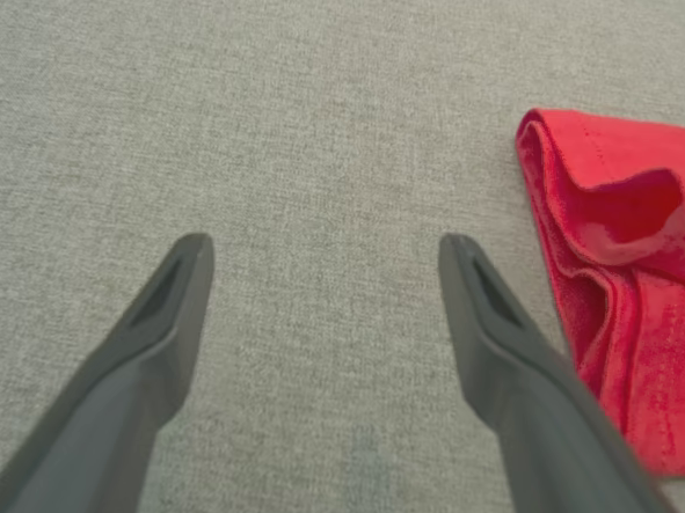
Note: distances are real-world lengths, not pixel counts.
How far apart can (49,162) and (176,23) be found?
0.088m

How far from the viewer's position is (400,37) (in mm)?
243

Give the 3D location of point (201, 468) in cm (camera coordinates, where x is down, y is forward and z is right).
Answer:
(5.0, 13.5, -3.3)

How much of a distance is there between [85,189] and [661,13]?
308 mm

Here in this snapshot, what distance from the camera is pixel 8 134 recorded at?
173 mm

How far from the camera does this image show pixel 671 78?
25.8cm

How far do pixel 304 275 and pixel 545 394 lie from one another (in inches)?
3.88

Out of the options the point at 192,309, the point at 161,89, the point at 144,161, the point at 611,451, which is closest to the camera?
the point at 611,451

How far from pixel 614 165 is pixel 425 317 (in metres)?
0.077

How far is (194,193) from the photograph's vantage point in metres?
0.173

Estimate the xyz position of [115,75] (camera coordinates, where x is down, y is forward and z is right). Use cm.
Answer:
(-6.6, 19.7, -8.2)

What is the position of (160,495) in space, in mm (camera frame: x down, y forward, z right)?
(55, 130, -42)

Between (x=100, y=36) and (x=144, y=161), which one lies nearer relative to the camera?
(x=144, y=161)

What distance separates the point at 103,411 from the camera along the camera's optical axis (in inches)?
2.79

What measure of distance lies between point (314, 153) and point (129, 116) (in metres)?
0.065

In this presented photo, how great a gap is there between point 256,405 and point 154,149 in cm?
9.0

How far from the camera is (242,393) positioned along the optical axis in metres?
0.145

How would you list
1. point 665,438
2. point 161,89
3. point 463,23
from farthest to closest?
point 463,23, point 161,89, point 665,438

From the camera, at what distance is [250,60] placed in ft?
0.705

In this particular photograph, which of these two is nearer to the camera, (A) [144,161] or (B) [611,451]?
(B) [611,451]

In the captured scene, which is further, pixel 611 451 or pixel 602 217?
pixel 602 217

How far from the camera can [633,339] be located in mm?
153

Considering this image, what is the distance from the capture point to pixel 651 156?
7.20 inches
